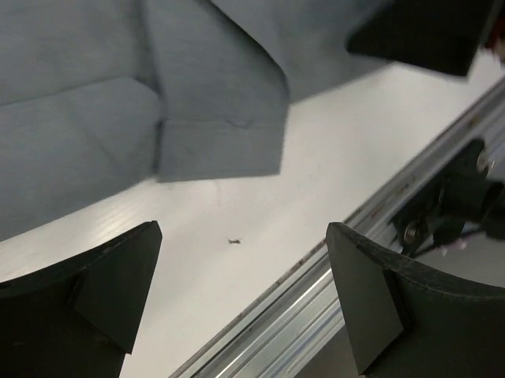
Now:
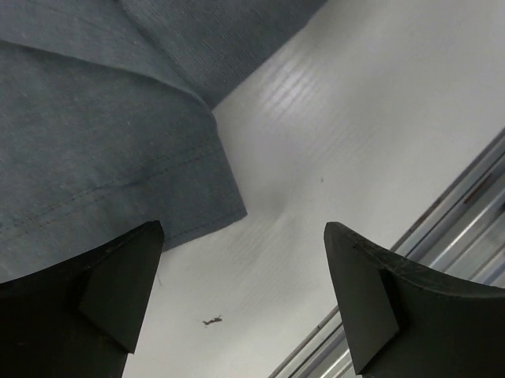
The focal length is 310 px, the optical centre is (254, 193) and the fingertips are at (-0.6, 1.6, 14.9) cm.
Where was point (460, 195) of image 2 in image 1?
[369, 211]
